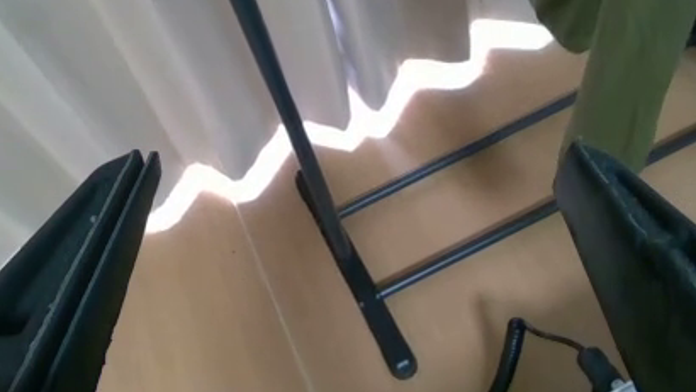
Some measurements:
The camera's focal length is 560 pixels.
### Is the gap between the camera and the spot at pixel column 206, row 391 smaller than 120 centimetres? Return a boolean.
True

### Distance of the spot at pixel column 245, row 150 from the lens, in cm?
I'd estimate 91.2 centimetres.

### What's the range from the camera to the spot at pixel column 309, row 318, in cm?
82.8 centimetres or so.

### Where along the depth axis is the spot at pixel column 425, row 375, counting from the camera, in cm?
Estimated at 75.7 centimetres.

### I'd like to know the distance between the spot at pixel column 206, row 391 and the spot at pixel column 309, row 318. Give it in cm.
The distance is about 18.4 centimetres.

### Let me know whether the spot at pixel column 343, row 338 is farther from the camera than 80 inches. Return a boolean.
False

